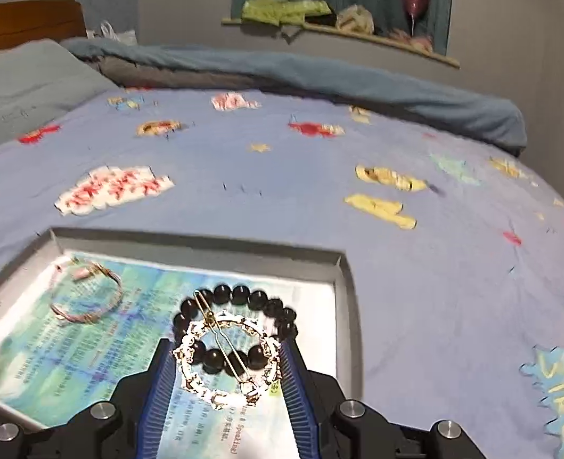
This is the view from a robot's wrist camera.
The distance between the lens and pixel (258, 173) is 48.1 centimeters.
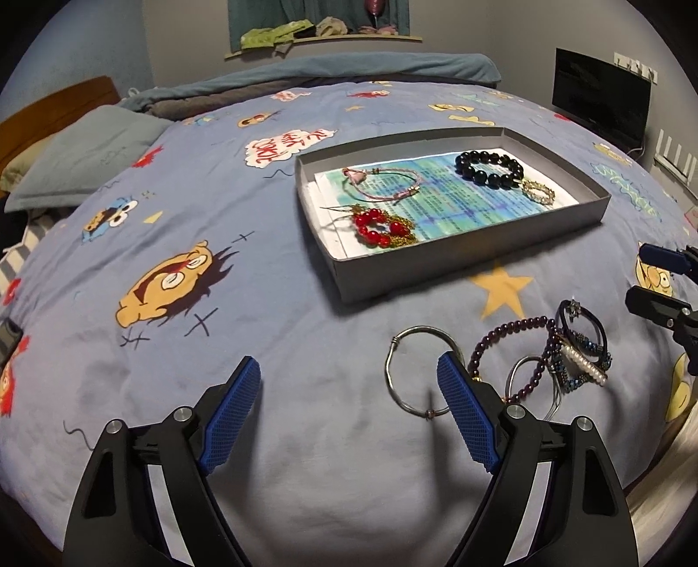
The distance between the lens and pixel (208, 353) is 13.7 centimeters.
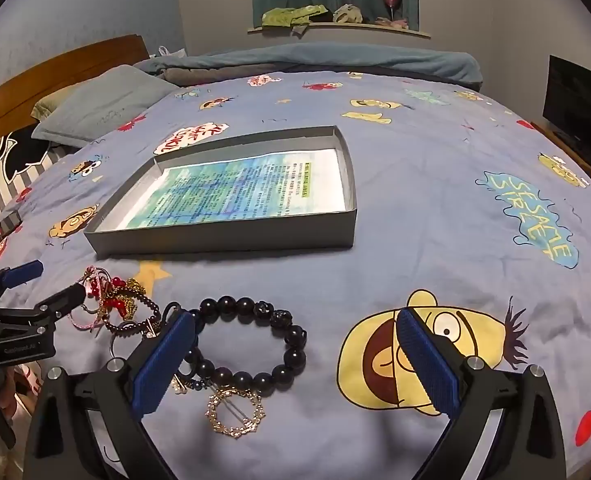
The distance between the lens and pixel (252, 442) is 12.2 centimeters.
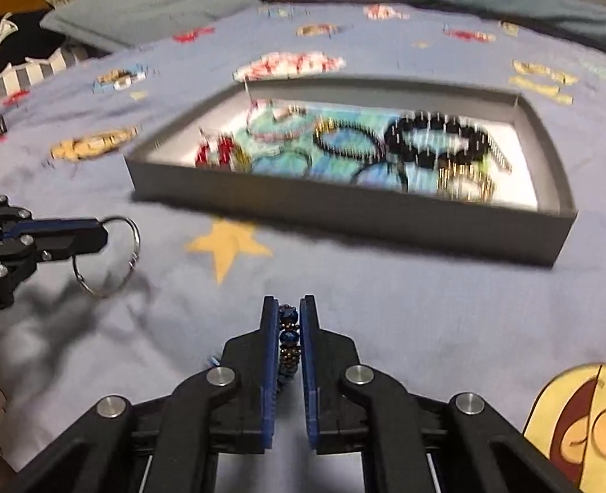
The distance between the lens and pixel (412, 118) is 28.0 centimeters.
